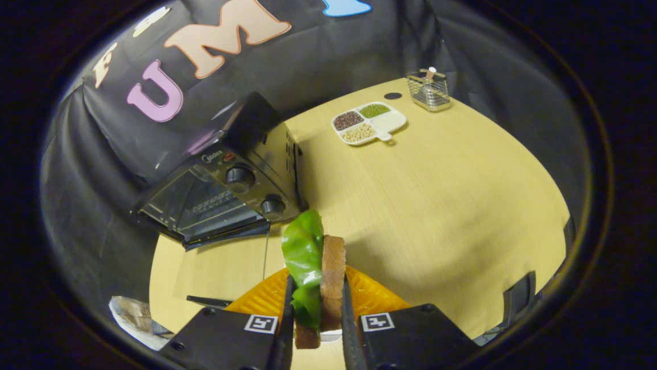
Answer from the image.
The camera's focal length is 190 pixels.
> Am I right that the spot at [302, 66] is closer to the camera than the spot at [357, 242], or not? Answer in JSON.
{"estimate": false}
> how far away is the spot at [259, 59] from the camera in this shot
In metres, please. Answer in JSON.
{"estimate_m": 0.432}
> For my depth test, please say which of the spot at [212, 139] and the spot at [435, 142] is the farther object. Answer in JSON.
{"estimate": "spot at [435, 142]"}
